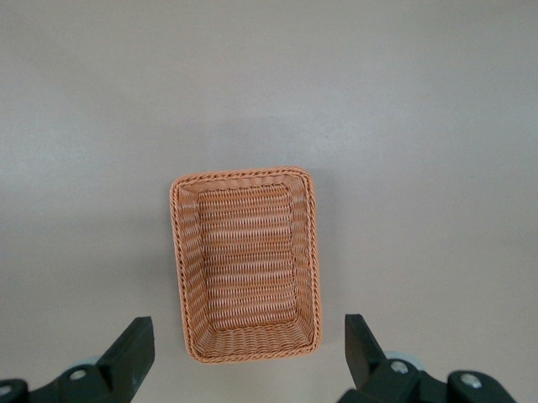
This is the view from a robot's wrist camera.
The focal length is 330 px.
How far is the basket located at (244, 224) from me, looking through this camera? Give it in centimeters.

61.4 cm

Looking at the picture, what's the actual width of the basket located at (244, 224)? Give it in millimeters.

243 mm

